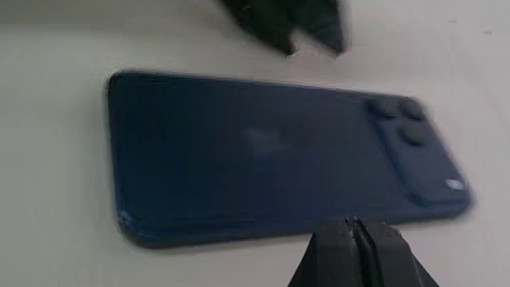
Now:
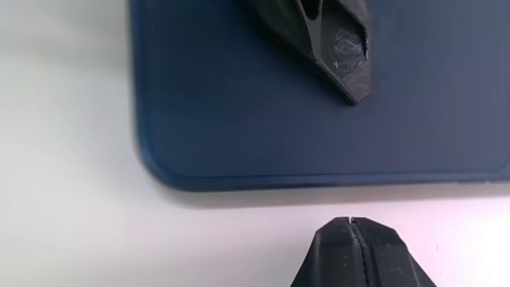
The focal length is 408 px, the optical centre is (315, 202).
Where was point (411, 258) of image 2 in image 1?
on the gripper
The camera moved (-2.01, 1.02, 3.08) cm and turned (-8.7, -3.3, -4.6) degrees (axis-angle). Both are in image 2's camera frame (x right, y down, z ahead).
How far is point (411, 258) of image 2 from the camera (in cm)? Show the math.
In image 1: it moves with the camera, so can't triangulate
Depth ≈ 7.4 cm
